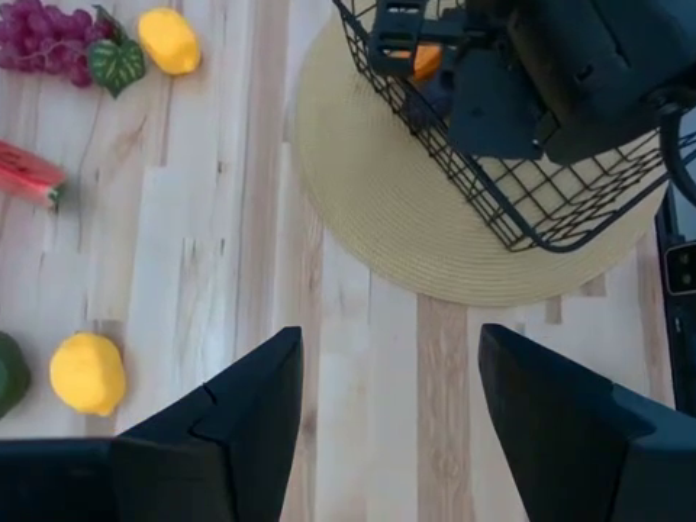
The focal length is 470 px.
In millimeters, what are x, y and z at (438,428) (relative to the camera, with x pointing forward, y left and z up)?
(410, -80, -147)

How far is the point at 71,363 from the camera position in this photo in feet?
1.227

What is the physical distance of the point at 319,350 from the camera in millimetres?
422

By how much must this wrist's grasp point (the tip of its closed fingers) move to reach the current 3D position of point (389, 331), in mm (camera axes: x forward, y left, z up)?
(317, -27, -44)

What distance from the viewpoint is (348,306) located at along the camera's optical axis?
0.431m

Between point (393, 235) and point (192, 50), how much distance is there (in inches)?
10.31

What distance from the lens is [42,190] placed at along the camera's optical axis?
0.382 m

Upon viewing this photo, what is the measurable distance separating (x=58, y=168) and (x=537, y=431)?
0.473 metres

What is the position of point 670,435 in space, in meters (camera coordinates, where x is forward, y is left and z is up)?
(0.058, -0.041, -0.022)

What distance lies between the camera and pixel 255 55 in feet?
1.587

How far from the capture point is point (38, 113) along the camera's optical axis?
0.466 m

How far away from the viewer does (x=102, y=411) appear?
382mm

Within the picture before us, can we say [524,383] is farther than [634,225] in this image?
No

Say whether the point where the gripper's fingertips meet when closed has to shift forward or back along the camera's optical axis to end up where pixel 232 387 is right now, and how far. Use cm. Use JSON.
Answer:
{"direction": "back", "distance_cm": 3.6}

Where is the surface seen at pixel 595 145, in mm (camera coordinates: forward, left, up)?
(220, -117, 54)

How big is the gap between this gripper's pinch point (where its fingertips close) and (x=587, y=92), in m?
0.140

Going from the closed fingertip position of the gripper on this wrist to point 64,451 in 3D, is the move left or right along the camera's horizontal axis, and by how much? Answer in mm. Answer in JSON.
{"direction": "left", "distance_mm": 32}

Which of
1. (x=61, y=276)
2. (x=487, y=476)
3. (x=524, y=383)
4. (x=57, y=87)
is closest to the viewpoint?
(x=524, y=383)

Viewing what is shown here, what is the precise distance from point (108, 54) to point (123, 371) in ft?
0.969

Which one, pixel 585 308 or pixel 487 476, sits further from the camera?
pixel 585 308

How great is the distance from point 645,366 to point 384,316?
243mm

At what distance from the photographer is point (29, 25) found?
1.456 feet

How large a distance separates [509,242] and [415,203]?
0.096 meters

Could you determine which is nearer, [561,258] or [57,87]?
[561,258]

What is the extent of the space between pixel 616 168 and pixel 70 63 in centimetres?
53.9

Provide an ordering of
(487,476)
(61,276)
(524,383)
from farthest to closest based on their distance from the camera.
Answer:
1. (61,276)
2. (487,476)
3. (524,383)

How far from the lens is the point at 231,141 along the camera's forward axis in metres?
0.463
